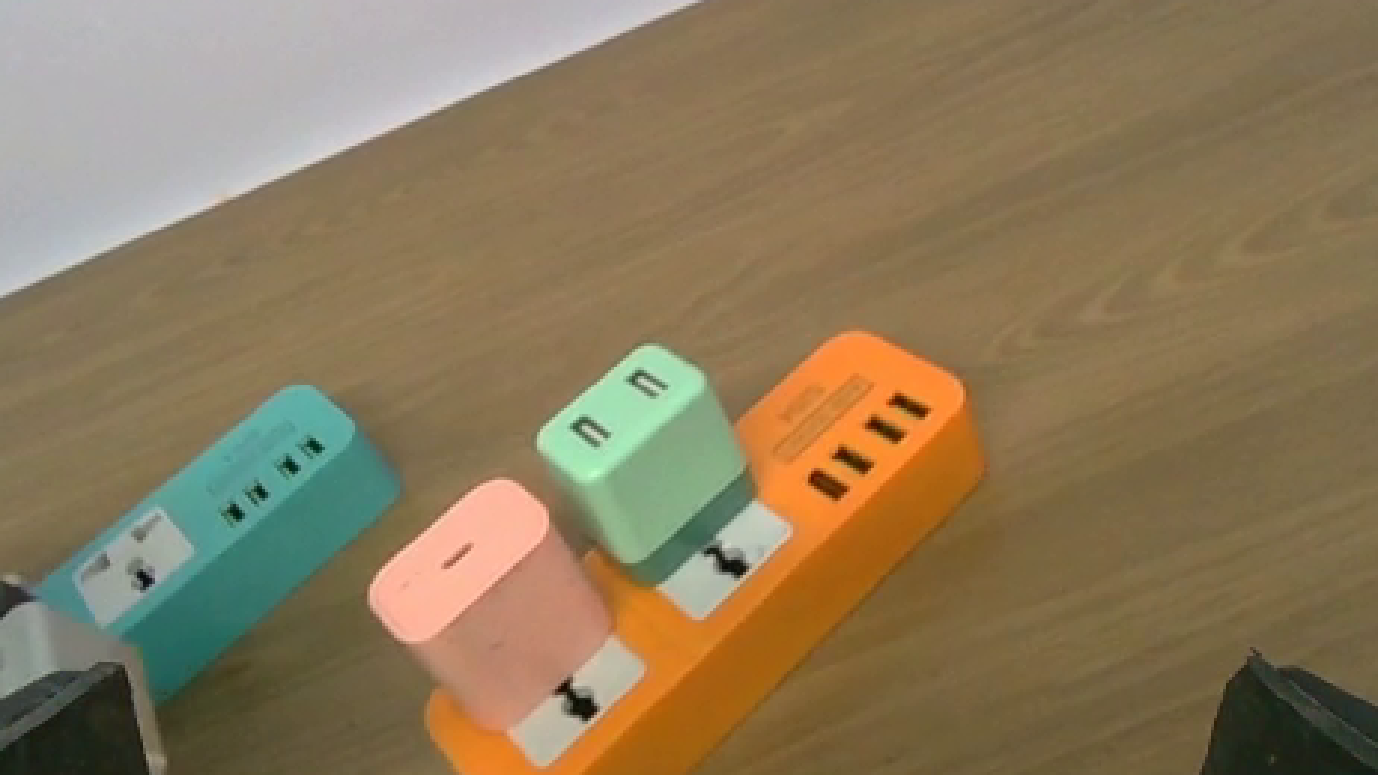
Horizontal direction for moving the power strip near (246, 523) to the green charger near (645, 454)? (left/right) Right
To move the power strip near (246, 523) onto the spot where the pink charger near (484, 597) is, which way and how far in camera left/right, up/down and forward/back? 90 mm to the right; 0 mm down; 102 mm back
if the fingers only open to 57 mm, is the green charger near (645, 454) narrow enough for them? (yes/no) Yes
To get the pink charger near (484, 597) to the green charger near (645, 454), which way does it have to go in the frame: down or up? Up
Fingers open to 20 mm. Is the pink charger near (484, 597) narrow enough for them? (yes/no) No
